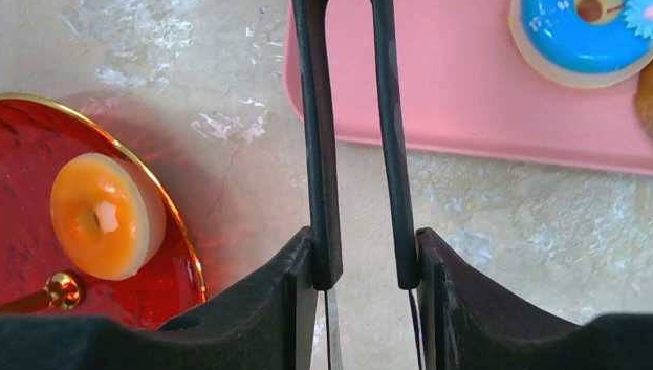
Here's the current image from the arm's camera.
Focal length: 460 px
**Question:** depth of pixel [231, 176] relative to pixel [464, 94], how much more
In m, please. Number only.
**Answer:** 0.042

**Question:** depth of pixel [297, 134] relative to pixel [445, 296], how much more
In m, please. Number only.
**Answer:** 0.168

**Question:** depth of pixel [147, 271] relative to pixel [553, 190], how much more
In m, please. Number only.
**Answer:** 0.063

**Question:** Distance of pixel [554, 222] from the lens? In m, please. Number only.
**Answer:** 0.226

